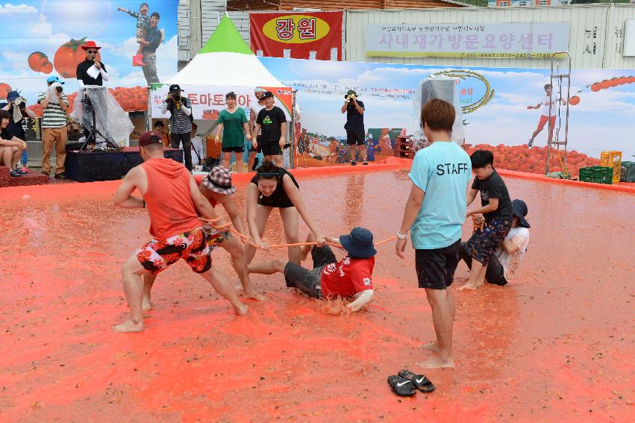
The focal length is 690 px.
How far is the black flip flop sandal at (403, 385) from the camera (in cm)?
443.0
